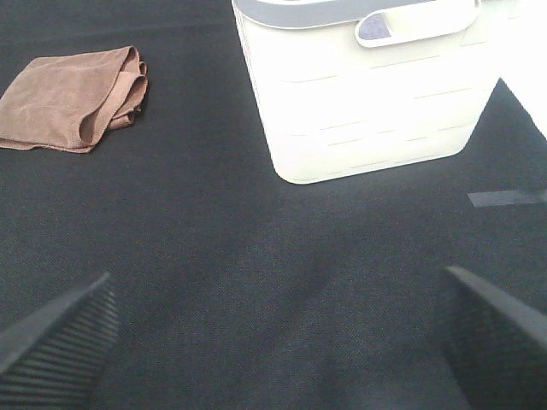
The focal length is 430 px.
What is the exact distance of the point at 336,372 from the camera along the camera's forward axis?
333 mm

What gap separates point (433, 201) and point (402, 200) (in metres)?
0.03

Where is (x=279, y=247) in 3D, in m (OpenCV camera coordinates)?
(0.006, 0.054, 0.406)

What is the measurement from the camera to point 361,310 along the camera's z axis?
362 mm

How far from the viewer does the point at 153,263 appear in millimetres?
404

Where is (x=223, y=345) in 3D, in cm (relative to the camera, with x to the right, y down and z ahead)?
(-4.1, 12.7, 35.1)

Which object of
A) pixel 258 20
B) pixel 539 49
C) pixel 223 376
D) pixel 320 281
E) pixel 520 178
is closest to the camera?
pixel 258 20

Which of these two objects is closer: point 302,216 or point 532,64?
point 302,216

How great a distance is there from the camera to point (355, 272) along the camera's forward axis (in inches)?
15.14

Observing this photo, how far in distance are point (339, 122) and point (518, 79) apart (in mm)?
293

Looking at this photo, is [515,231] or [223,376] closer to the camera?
[223,376]

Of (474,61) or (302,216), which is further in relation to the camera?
(302,216)

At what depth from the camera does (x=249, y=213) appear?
0.43 meters

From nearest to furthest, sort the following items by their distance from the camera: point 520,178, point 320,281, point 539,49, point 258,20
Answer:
1. point 258,20
2. point 320,281
3. point 520,178
4. point 539,49

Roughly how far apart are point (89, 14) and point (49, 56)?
118mm

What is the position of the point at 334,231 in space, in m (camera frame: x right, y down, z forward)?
(0.059, 0.040, 0.412)

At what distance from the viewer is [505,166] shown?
0.45 m

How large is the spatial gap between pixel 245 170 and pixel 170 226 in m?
0.10

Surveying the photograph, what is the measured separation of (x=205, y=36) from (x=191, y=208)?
32.2 centimetres

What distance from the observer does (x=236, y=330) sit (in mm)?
359

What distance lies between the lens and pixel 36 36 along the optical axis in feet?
2.20

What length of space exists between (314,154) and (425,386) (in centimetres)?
21.5

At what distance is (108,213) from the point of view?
44.6cm
